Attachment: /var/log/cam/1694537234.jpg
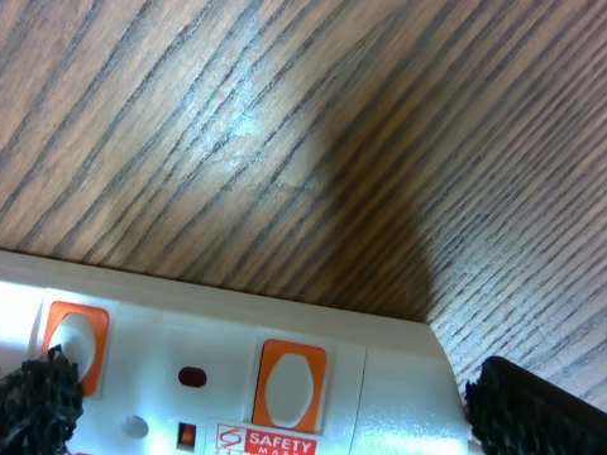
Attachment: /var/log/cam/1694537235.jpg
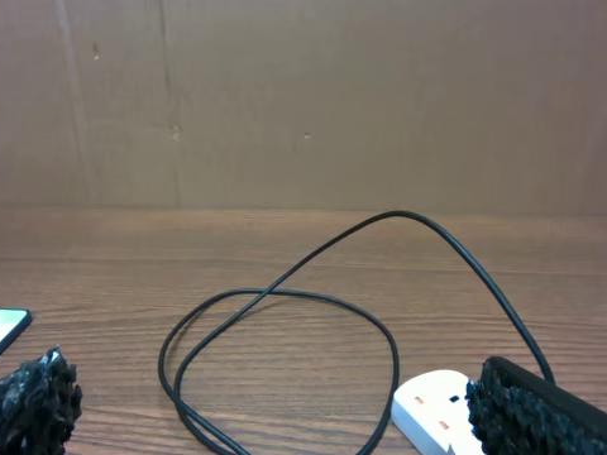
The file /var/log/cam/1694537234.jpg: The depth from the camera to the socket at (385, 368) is 10 cm.
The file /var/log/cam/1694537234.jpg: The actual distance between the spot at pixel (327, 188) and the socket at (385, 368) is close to 5 cm.
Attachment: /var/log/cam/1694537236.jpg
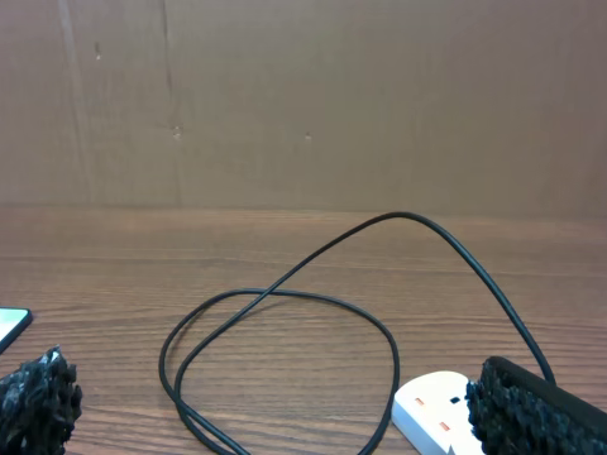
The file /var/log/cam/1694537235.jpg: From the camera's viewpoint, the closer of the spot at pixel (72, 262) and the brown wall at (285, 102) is the spot at pixel (72, 262).
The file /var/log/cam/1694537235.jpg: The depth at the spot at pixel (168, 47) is 54 cm.
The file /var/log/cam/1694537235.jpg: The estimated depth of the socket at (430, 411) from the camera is 28 cm.
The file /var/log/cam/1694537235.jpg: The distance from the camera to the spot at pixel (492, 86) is 57 cm.
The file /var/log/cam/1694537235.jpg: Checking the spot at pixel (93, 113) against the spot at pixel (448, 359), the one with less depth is the spot at pixel (448, 359).
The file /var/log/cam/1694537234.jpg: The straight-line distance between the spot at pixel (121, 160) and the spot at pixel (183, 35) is 4 cm.
